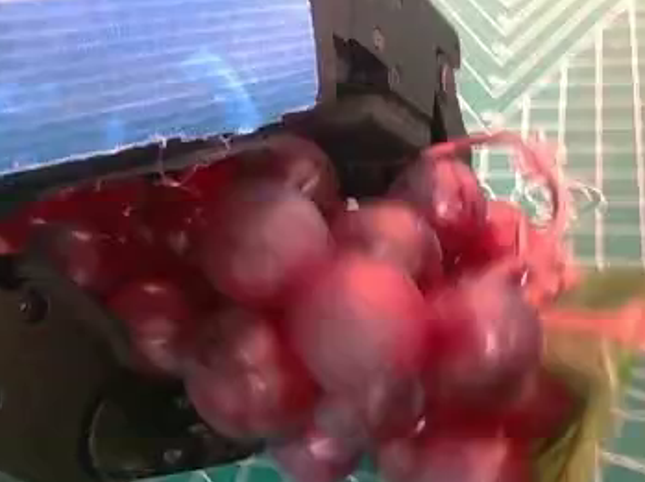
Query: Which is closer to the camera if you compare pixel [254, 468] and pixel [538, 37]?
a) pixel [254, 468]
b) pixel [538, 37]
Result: a
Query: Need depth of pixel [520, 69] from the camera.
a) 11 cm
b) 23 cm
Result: b
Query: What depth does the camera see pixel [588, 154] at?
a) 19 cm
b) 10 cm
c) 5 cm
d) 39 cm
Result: a
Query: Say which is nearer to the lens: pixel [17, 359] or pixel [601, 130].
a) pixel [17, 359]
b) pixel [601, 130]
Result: a
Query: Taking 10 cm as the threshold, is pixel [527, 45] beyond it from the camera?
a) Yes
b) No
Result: a
